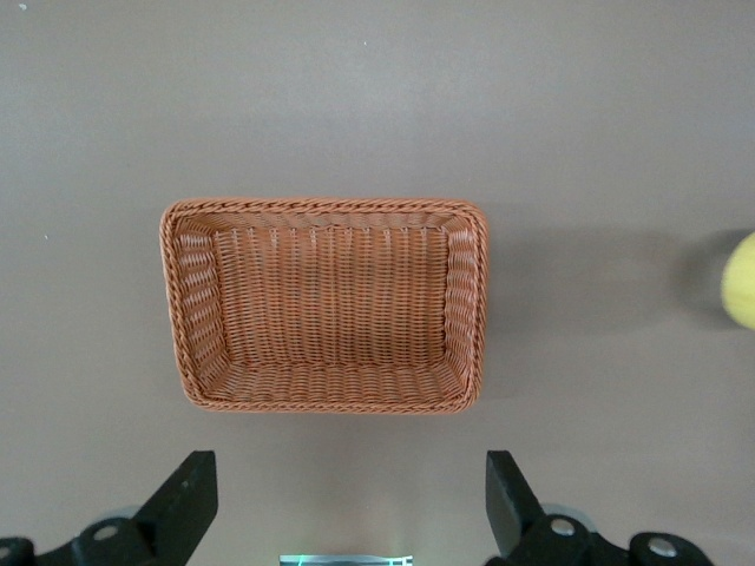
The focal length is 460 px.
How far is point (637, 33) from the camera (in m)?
0.474
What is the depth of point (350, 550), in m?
0.644
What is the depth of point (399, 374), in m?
0.562
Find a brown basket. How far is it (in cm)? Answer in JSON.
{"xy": [315, 305], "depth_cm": 55.3}
